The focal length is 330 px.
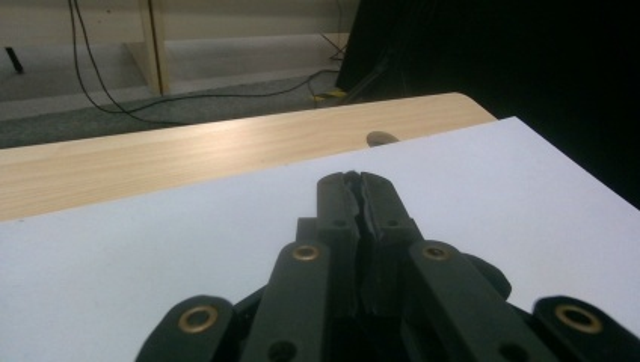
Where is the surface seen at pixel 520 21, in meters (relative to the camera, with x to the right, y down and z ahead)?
(0.676, -0.539, 1.102)

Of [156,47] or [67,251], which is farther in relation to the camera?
[156,47]

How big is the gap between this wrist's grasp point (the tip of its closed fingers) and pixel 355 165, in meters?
0.234

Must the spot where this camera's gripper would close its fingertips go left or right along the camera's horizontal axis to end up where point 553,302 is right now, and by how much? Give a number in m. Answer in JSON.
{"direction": "right", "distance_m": 0.032}

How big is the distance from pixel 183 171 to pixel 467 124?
1.356ft

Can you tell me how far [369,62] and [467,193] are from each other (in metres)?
1.225

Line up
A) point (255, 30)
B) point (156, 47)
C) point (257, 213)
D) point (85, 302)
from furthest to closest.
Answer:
1. point (255, 30)
2. point (156, 47)
3. point (257, 213)
4. point (85, 302)

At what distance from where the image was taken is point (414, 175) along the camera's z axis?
35.6cm

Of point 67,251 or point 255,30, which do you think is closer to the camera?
point 67,251

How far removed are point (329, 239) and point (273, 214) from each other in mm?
200

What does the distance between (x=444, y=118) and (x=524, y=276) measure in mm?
276

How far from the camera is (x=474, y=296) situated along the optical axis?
58 millimetres

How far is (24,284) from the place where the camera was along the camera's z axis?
0.647ft

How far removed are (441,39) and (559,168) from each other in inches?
42.86

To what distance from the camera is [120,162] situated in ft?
0.993

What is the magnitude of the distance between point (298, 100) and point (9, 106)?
1.104 meters

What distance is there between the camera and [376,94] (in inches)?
59.49

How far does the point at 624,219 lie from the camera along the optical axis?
0.390m

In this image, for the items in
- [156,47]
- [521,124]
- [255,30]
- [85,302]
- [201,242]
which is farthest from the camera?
[255,30]

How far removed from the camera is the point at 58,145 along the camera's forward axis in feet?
0.979

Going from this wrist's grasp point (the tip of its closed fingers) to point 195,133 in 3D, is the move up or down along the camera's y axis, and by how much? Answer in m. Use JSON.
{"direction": "up", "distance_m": 0.058}

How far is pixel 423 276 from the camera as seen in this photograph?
0.064 m

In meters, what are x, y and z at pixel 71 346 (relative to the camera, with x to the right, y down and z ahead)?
(-0.139, 0.093, 0.182)

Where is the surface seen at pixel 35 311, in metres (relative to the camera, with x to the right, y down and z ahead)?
(-0.166, 0.076, 0.189)

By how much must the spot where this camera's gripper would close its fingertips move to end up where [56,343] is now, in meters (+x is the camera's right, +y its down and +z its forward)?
(-0.157, 0.083, 0.068)

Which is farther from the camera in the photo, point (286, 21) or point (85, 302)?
point (286, 21)

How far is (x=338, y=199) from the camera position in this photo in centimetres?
9.5
